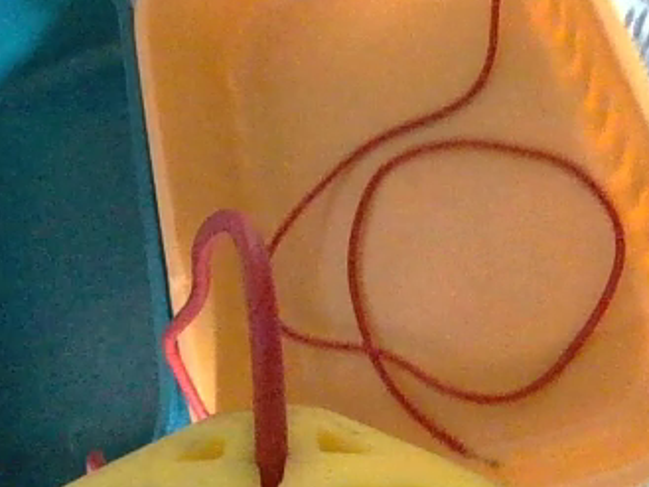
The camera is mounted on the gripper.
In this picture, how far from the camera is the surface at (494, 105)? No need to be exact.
0.31 m

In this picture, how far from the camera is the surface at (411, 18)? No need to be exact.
0.33 m

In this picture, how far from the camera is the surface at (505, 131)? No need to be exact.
0.30 m

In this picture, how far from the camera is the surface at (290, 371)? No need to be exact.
0.31 m

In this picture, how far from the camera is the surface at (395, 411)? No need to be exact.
0.29 m

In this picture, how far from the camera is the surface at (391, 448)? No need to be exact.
0.08 m

